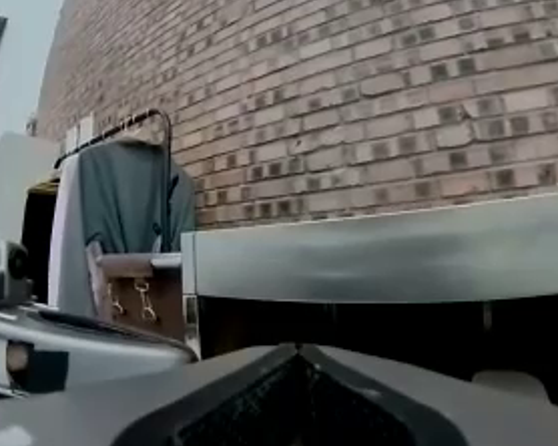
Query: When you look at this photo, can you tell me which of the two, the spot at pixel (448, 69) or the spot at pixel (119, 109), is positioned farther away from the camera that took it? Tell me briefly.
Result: The spot at pixel (119, 109).
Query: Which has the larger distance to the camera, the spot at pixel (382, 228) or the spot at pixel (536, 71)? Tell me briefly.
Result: Probably the spot at pixel (536, 71).
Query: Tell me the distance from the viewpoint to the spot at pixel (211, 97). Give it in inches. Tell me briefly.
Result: Approximately 43.8 inches.
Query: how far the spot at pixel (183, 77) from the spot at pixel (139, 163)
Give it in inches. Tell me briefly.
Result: Somewhere around 21.5 inches.
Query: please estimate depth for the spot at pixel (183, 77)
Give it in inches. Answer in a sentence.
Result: The spot at pixel (183, 77) sits about 48.0 inches away.
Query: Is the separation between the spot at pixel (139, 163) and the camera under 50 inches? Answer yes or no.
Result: yes
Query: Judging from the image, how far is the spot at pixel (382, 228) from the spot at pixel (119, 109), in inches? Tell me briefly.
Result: Roughly 67.1 inches.
